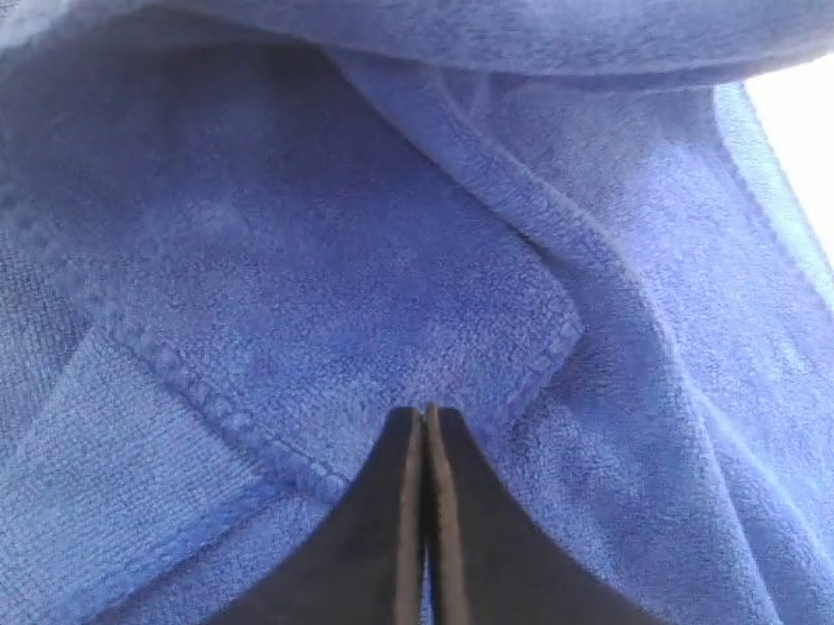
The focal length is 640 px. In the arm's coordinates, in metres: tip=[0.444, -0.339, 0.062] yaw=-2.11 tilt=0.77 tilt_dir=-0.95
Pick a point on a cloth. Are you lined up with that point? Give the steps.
Cloth: pixel (293, 220)
Where the gripper would land if lowered straight down: (367, 465)
Error right in the picture ≈ -0.021 m
Error up in the picture ≈ 0.060 m
Picture right, in the arm's axes = (cos(yaw), sin(yaw)) = (cos(-2.11), sin(-2.11)) = (-0.513, -0.858)
Picture up, in the arm's axes = (-sin(yaw), cos(yaw)) = (0.858, -0.513)
Move = error right × picture right + error up × picture up = -0.021 × (-0.513, -0.858) + 0.060 × (0.858, -0.513) = (0.062, -0.013) m
New position = tip + move = (0.444, -0.339) + (0.062, -0.013) = (0.506, -0.352) m
Length of the move = √(0.062² + (-0.013)²) = 0.063 m
Lined up (within 0.02 m)? 0.063 ≥ 0.02, so no
